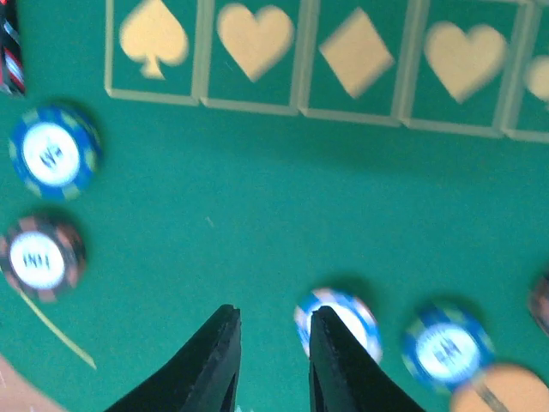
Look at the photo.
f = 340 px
### the spot at pixel <231, 293> further than 9.2cm from cam
a: No
b: Yes
b: Yes

### If I'm looking through this camera, how far away is the spot at pixel <476, 101>?
a: 14.5cm
b: 3.6cm
c: 7.2cm
d: 1.8cm
a: 14.5cm

### Can you see whether the spot at pixel <32, 348> or the spot at pixel <533, 135> is farther from the camera?
a: the spot at pixel <533, 135>
b: the spot at pixel <32, 348>
b: the spot at pixel <32, 348>

